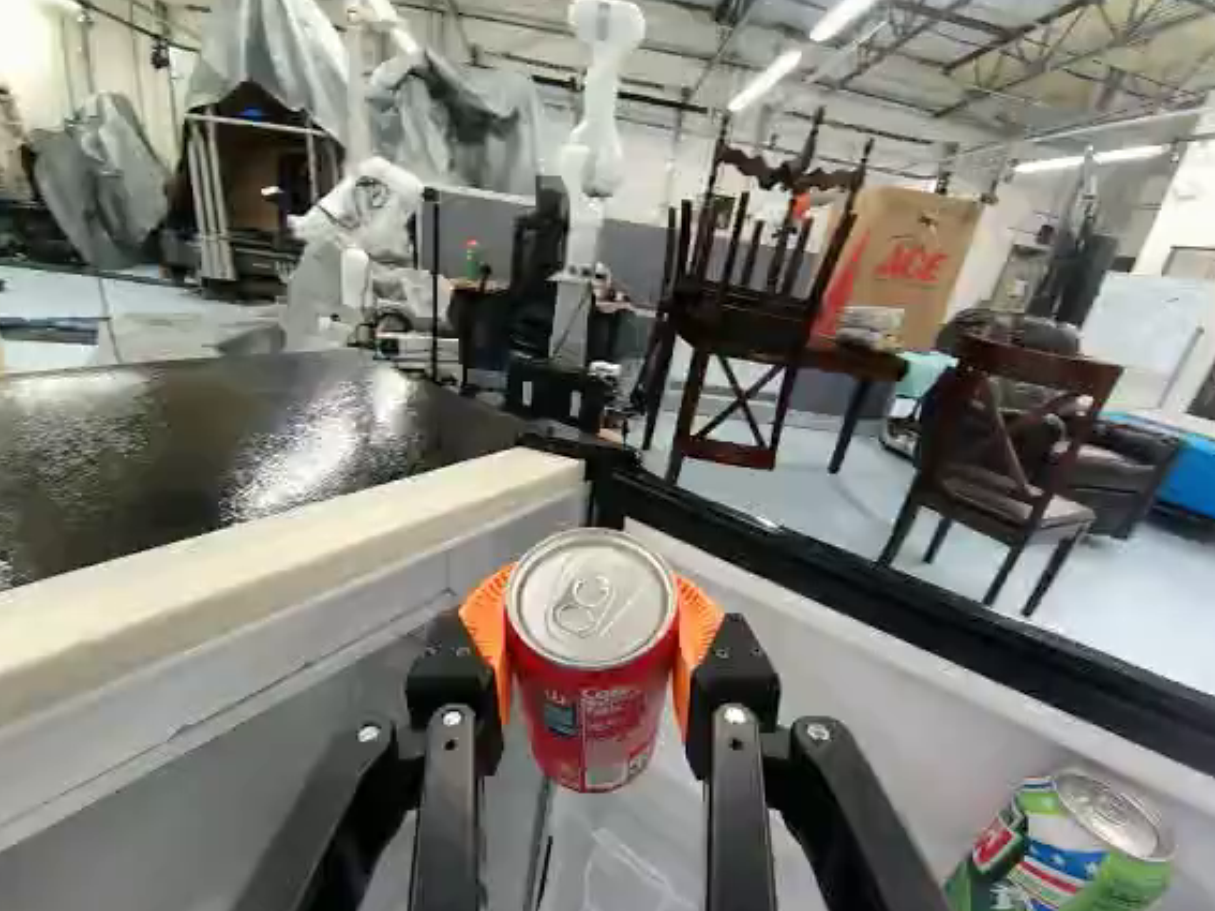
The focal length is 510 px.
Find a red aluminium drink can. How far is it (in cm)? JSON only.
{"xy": [590, 592], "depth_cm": 17.1}
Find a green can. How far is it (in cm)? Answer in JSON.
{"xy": [1066, 864], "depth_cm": 22.9}
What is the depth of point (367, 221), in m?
2.054
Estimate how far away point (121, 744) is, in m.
0.193
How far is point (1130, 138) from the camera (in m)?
5.295
